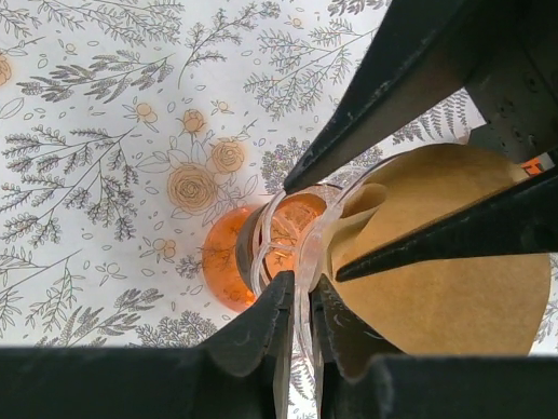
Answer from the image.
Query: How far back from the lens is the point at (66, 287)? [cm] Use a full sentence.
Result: The point at (66, 287) has a depth from the camera of 30.2 cm.
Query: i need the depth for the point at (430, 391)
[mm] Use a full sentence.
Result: From the viewpoint of this photo, the point at (430, 391) is 34 mm away.
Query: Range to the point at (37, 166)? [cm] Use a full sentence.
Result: The estimated depth of the point at (37, 166) from the camera is 31.0 cm.
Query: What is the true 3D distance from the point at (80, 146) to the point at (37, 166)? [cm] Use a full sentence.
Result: The straight-line distance between the point at (80, 146) and the point at (37, 166) is 3.2 cm.
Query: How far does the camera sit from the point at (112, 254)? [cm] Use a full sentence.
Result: In camera coordinates, the point at (112, 254) has a depth of 31.6 cm.
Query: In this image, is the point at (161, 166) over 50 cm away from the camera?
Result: no
